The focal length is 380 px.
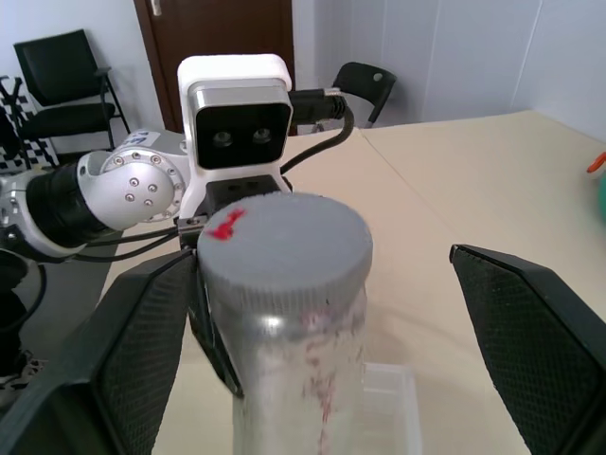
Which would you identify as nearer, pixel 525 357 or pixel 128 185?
pixel 525 357

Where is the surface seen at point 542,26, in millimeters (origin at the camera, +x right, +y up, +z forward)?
(507, 408, 760)

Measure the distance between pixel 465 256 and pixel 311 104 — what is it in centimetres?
11.5

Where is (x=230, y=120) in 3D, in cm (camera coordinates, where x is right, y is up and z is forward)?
(-2.7, 4.3, 15.5)

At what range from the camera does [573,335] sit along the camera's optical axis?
0.199 feet

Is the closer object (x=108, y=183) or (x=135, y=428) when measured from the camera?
(x=135, y=428)

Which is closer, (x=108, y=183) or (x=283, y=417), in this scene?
(x=283, y=417)

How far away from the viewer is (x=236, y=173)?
18.6cm

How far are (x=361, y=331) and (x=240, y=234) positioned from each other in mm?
45

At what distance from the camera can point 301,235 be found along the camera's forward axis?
104 mm

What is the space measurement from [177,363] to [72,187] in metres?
0.221

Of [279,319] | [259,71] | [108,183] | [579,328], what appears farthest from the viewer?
[108,183]

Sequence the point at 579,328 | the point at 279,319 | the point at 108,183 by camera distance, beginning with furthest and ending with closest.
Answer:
the point at 108,183 > the point at 279,319 > the point at 579,328

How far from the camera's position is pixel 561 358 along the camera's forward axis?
0.063m

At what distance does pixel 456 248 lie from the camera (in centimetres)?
10.0

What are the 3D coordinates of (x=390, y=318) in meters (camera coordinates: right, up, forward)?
(0.084, -0.082, 0.330)

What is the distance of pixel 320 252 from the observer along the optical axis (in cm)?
9.9

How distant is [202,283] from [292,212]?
0.034 meters

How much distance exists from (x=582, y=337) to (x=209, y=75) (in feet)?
0.488

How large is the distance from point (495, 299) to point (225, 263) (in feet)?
0.210

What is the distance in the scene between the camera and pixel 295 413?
0.347 feet

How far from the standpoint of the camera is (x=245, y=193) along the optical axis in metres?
0.179

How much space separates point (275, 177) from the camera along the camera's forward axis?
7.69 inches
